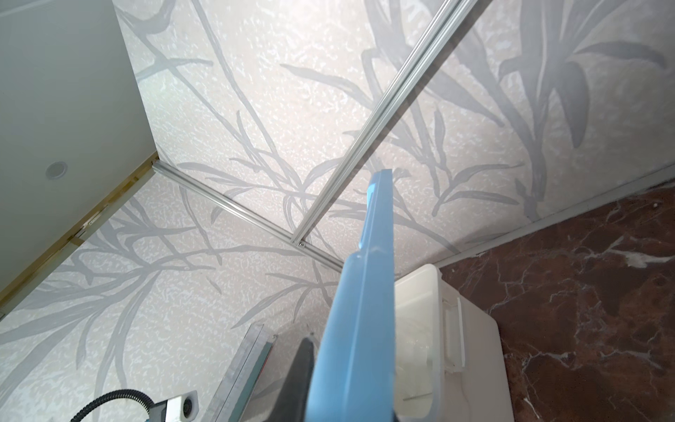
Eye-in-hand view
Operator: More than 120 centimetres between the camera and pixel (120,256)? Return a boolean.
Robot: False
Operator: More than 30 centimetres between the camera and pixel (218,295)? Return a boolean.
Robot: True
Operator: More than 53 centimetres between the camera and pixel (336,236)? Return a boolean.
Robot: True
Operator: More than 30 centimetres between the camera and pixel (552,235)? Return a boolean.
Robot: True
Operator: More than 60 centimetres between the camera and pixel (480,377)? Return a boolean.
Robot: False
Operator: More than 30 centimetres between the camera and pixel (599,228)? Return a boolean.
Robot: True
